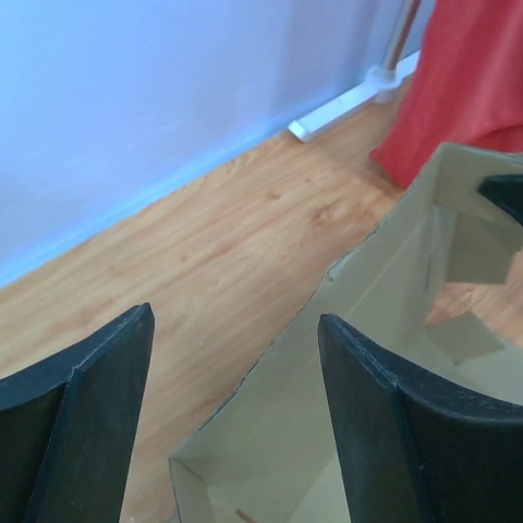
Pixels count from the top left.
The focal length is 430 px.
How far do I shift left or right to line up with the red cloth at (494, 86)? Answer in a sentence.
The side offset from the fingertips to the red cloth at (494, 86) works out to 26.1 cm right.
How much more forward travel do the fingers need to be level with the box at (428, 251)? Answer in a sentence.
Ignoring sideways offset, the box at (428, 251) is ahead of the fingertips along the tool axis by 14.1 cm.
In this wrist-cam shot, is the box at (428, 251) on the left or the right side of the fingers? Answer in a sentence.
Horizontally, the box at (428, 251) is offset from the gripper to the right.
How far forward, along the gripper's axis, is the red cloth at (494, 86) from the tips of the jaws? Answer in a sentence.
The red cloth at (494, 86) lies ahead of the gripper tips, along the gripper axis, by 34.6 cm.
